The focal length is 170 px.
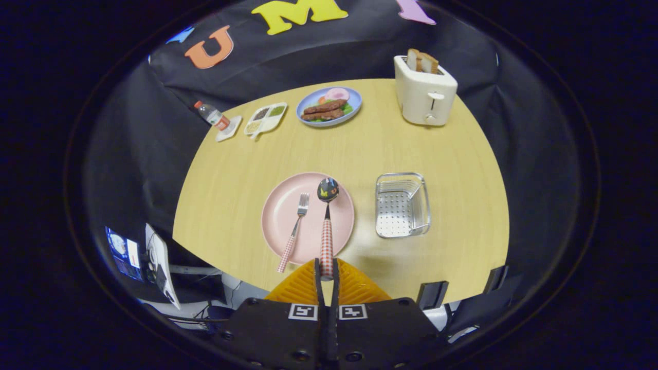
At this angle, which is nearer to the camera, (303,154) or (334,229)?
(334,229)

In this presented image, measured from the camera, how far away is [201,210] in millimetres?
408

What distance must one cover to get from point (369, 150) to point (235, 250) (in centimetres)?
42.4

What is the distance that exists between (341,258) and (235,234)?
0.881ft

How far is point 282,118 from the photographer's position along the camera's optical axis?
501mm

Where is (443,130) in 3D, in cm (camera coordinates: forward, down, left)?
(34.4, -17.6, -29.4)

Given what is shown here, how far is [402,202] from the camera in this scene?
0.952 ft

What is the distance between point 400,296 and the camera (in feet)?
0.687

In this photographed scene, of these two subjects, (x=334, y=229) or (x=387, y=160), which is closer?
(x=334, y=229)

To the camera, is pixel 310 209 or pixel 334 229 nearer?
pixel 334 229

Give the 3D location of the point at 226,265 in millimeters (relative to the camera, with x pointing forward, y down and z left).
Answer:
(312, 229, 275)

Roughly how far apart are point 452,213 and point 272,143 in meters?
0.502

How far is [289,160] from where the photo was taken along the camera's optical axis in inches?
15.97

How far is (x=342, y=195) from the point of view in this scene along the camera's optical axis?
0.317 metres

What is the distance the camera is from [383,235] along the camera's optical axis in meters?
0.273

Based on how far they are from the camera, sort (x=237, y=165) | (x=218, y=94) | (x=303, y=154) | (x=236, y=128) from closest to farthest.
(x=303, y=154)
(x=237, y=165)
(x=236, y=128)
(x=218, y=94)

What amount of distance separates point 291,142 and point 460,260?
51.6cm

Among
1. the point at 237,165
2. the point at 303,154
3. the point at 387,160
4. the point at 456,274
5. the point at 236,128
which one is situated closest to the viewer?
the point at 456,274

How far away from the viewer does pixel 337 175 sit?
0.353m

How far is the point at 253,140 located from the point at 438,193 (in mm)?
557

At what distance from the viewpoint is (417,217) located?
0.272m

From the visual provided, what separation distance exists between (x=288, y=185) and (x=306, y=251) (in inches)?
6.41

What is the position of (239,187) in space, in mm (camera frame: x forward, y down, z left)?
(406, -3, 261)
